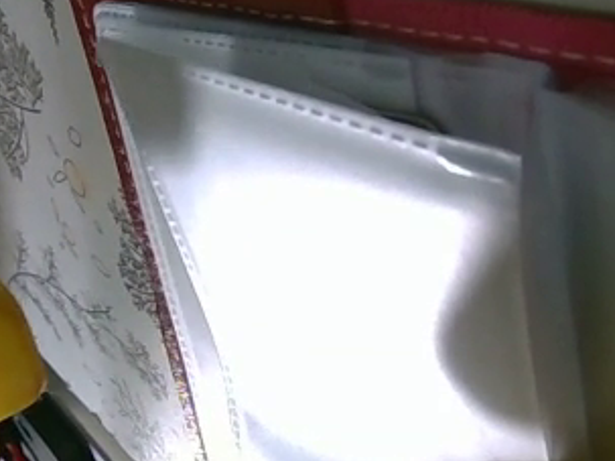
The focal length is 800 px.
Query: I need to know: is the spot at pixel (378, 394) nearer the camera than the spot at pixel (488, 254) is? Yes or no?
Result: no
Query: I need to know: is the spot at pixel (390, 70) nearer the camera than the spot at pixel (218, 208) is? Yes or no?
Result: yes
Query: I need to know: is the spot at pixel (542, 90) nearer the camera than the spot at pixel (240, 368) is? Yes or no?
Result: yes
